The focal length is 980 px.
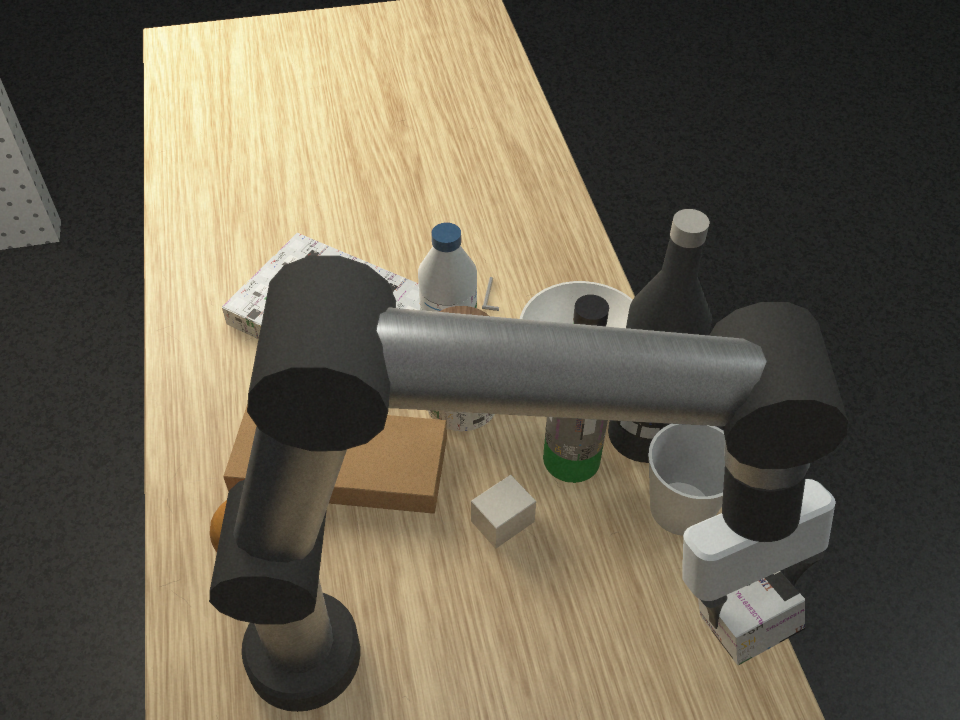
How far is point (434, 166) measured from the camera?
1337 millimetres

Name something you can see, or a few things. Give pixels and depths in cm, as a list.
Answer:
- box [758, 617]: 78.2 cm

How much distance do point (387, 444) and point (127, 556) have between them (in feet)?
3.661

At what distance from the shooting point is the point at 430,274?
1006 millimetres

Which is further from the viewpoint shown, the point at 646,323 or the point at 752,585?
the point at 646,323

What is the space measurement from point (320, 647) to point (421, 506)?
19.1 cm

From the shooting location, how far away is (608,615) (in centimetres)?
91.4

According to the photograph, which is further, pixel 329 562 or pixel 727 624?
pixel 329 562

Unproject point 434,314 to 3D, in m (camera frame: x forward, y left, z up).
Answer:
(0.576, 0.027, 0.027)

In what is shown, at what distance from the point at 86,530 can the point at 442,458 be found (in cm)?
120.5

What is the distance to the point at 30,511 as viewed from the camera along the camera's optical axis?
1.964 metres

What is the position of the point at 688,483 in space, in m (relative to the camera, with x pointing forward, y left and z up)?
(1.003, -0.213, -0.126)

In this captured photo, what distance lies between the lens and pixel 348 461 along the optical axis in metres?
0.985

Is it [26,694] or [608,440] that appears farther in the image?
[26,694]

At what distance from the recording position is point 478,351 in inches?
22.25

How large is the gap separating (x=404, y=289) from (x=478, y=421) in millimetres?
202

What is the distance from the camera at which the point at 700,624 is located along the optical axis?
0.909 meters

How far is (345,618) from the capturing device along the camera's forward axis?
87.4 cm
